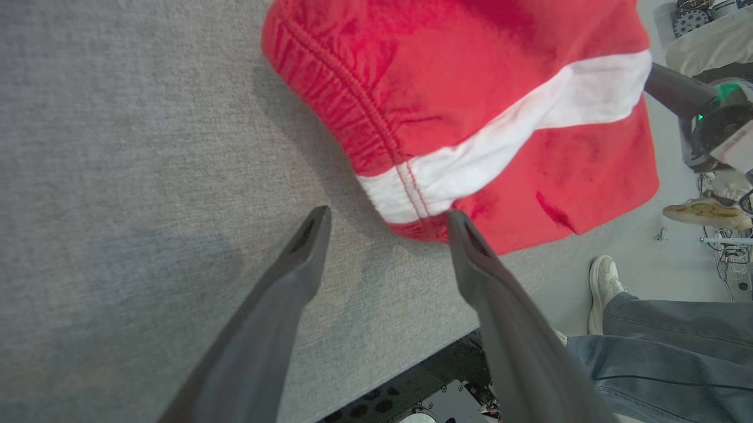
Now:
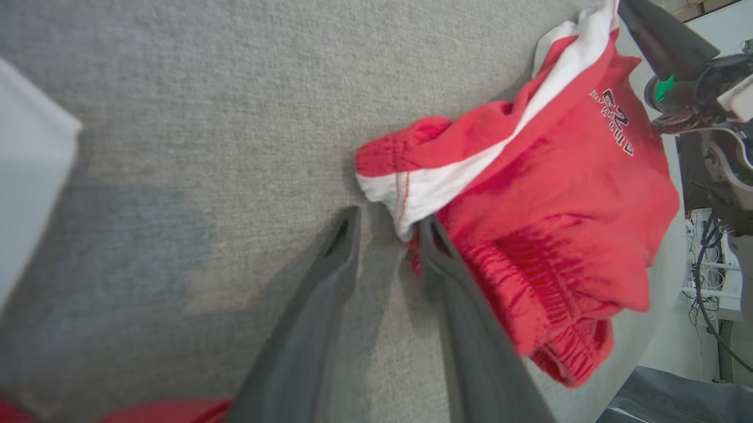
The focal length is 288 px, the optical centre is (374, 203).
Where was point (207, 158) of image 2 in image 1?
out of view
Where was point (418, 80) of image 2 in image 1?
out of view
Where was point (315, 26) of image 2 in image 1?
out of view
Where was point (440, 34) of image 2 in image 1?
out of view
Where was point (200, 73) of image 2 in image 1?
out of view
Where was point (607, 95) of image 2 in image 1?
out of view
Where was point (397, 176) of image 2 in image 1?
moved
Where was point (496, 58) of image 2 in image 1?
out of view
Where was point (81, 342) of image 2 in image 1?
out of view
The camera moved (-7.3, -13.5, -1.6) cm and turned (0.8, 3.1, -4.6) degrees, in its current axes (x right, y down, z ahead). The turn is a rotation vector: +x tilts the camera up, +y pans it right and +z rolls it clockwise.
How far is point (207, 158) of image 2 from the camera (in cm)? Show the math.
Same point in image 1: out of view, so can't triangulate
Estimated depth ≈ 7.4 cm
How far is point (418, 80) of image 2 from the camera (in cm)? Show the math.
Same point in image 1: out of view, so can't triangulate
Estimated depth ≈ 11.6 cm
